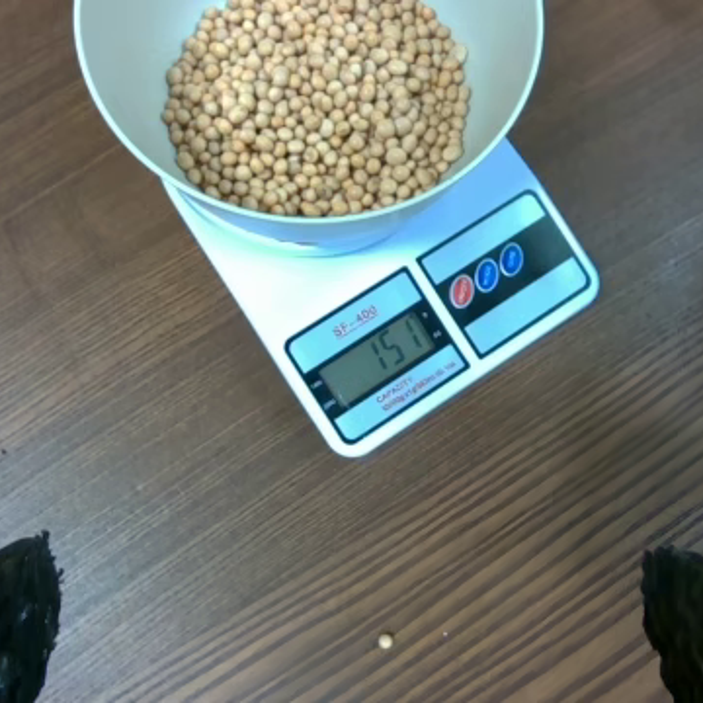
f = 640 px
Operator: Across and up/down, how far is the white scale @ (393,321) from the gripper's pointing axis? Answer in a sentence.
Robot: To center the white scale @ (393,321) on the tool axis, the gripper moves 1 cm right and 4 cm down.
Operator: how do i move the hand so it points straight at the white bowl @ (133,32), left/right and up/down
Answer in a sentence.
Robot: To point right at the white bowl, I need to shift 9 cm left and 8 cm up.
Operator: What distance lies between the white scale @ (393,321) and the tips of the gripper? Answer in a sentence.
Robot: The straight-line distance between the gripper tips and the white scale is 20 cm.
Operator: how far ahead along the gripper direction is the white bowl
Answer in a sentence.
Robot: The forward distance from the fingertips along the tool axis to the white bowl is 21 cm.
